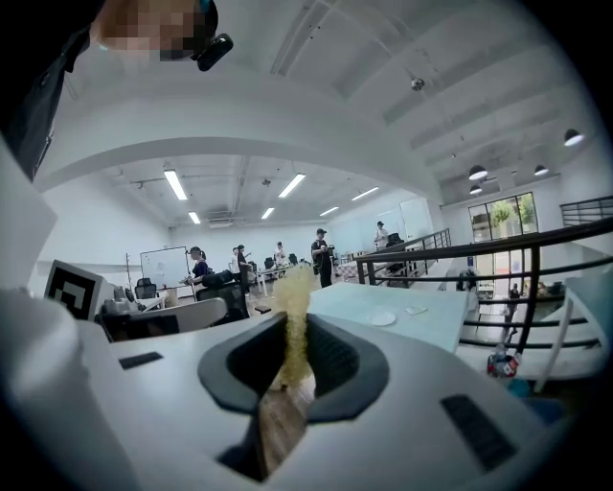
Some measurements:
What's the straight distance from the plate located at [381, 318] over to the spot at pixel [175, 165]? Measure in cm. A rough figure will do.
approx 397 centimeters
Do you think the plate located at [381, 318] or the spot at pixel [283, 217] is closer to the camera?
The plate located at [381, 318] is closest.
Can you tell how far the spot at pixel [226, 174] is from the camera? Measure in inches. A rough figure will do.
About 123 inches.
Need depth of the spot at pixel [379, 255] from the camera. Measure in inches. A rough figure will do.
The spot at pixel [379, 255] sits about 51 inches away.
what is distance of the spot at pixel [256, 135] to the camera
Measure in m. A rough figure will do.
It's roughly 1.05 meters from the lens.
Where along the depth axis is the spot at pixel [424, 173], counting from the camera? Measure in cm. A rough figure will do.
It's about 351 centimeters away.
